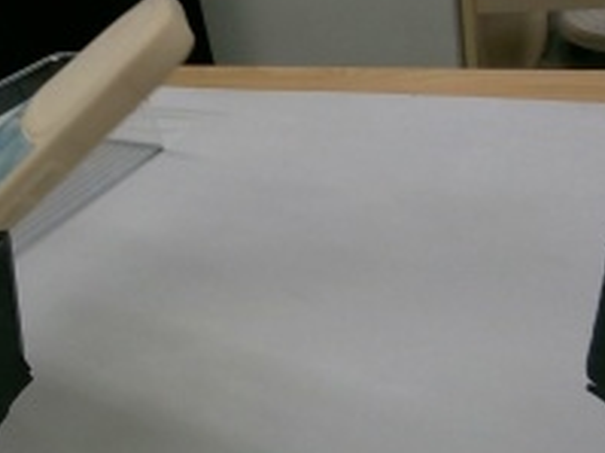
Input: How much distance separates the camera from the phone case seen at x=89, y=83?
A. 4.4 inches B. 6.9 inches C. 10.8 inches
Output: B
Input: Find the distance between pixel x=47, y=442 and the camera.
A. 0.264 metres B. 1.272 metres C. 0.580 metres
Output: A
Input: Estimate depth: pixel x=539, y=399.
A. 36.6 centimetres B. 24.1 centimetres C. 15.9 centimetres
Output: B
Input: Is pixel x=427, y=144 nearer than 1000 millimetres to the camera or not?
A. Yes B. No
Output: A
